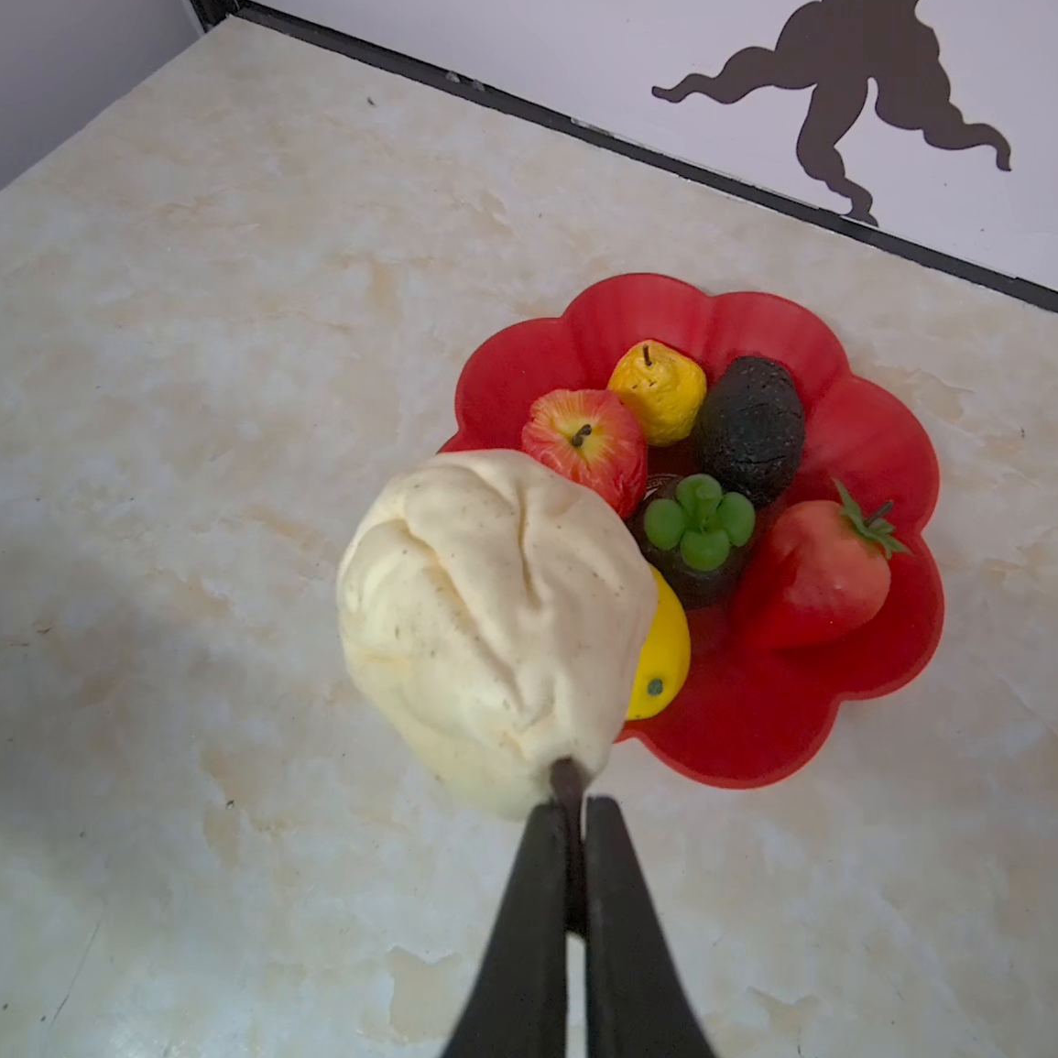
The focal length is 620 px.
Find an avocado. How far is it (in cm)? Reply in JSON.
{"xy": [748, 430], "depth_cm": 30.7}
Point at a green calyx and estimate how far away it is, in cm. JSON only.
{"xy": [705, 522], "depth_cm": 28.2}
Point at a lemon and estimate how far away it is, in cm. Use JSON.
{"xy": [663, 667], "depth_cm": 23.9}
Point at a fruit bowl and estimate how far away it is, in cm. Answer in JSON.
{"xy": [742, 728], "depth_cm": 26.8}
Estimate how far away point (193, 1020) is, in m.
0.252
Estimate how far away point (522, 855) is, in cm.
8.3
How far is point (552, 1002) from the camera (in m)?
0.064
